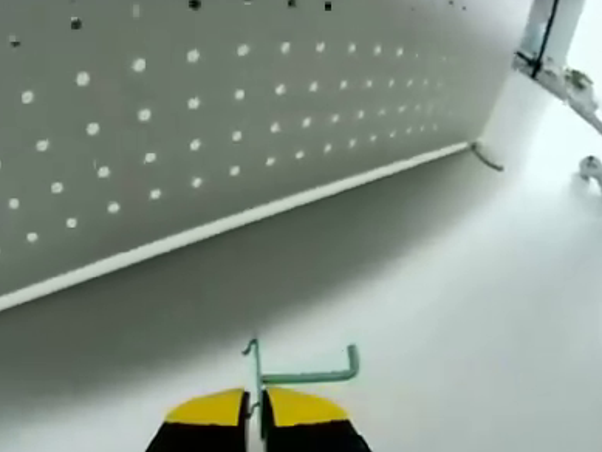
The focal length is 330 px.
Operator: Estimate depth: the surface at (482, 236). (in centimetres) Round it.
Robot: The depth is 29 cm.
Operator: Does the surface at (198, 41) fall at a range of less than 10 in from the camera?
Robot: Yes
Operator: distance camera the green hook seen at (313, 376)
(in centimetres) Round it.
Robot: 17 cm from the camera.
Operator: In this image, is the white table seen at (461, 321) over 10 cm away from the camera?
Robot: Yes
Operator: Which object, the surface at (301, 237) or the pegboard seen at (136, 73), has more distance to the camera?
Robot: I think the surface at (301, 237).
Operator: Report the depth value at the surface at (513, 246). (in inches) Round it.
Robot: Roughly 11 in from the viewpoint.
